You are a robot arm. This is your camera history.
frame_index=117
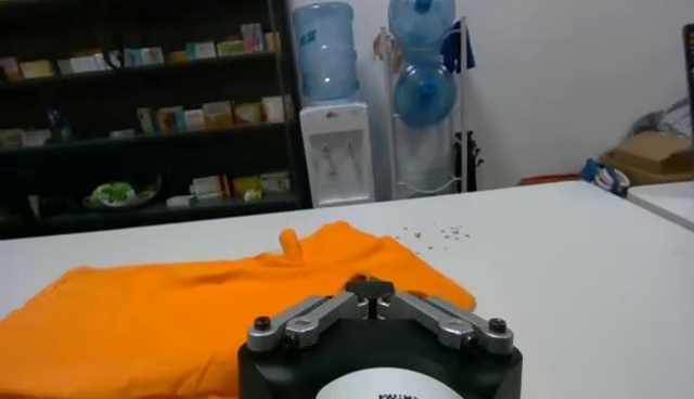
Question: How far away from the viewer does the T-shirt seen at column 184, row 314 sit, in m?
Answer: 0.40

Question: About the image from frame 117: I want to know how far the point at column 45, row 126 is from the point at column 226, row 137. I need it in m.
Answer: 1.01

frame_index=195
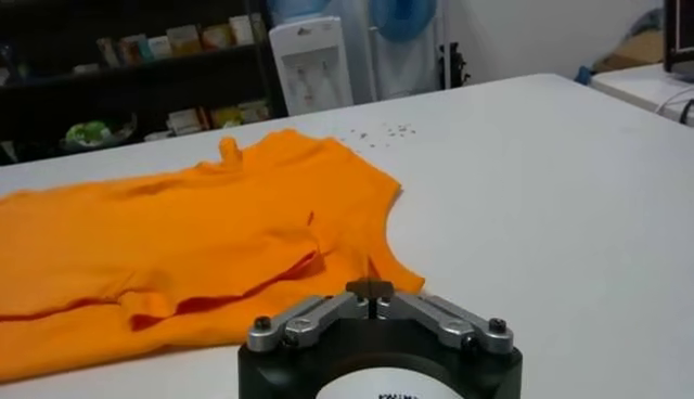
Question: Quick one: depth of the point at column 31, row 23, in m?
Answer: 1.73

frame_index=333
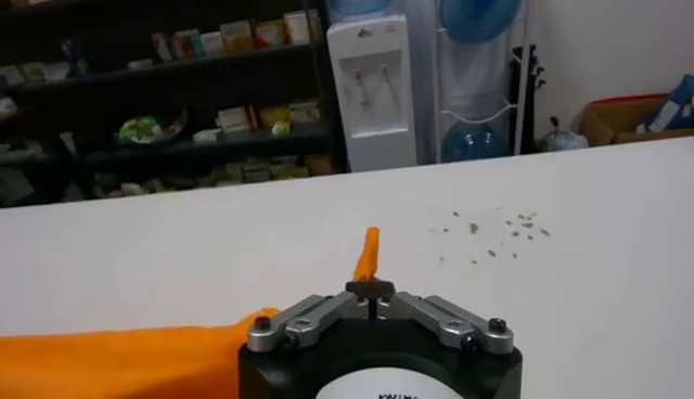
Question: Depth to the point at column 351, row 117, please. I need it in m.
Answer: 1.50

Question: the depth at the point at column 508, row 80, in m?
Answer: 1.67

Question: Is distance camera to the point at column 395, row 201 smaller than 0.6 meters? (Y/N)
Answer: Y

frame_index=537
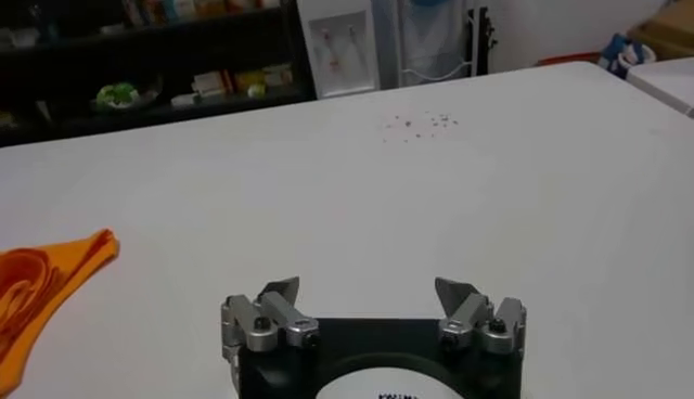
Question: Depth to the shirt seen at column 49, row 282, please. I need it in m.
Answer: 0.38

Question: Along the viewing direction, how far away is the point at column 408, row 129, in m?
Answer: 0.53

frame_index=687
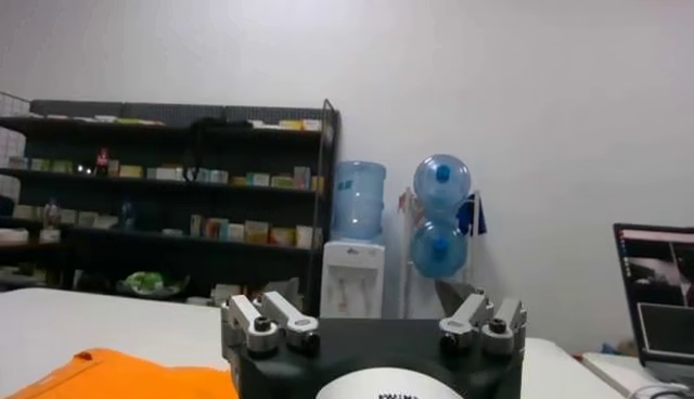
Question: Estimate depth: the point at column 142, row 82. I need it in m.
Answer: 2.39

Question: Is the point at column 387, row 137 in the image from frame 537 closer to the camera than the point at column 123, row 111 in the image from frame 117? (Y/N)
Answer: Y

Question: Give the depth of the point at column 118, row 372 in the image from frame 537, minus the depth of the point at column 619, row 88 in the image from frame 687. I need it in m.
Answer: -1.68

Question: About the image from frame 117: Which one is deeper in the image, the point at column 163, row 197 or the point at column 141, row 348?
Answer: point at column 163, row 197

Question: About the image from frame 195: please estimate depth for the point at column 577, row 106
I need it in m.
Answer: 0.46

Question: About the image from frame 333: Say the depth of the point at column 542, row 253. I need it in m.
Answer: 0.34

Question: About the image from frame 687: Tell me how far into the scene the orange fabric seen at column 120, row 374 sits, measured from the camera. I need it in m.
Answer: 0.44

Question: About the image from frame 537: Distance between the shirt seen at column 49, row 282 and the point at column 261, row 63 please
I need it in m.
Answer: 1.77

